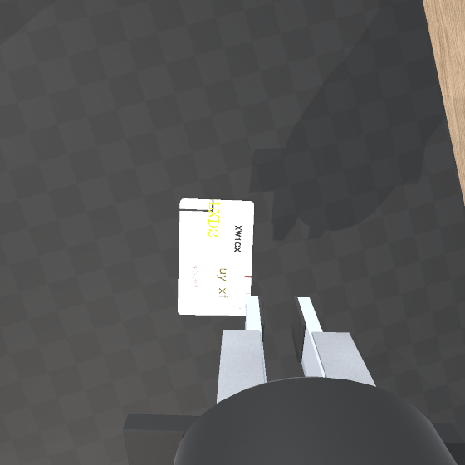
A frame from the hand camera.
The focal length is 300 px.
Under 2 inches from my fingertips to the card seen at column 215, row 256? No
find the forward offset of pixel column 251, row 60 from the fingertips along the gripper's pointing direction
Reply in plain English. That'd be 4.0 inches.
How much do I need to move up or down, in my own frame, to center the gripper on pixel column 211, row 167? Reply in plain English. About 2.7 inches up.
